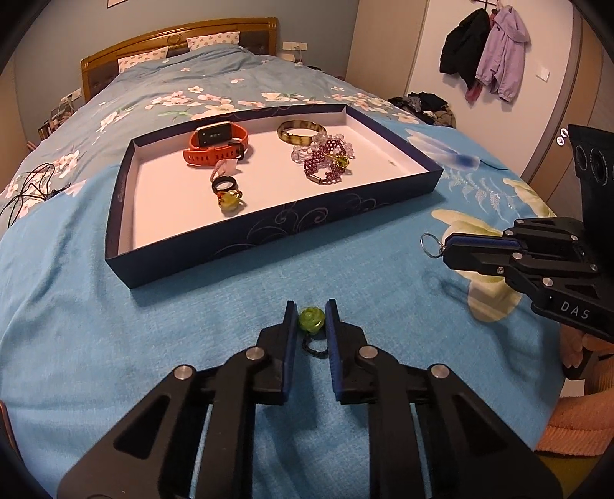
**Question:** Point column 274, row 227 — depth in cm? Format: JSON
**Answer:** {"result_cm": 15.0}

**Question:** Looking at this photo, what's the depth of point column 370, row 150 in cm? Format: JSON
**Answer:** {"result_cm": 27.1}

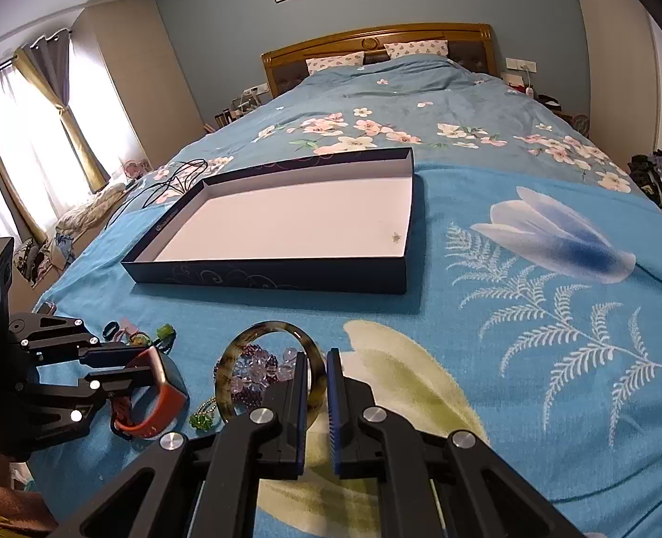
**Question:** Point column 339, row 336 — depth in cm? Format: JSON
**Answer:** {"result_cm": 17.1}

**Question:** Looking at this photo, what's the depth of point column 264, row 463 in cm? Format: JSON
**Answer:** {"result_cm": 6.0}

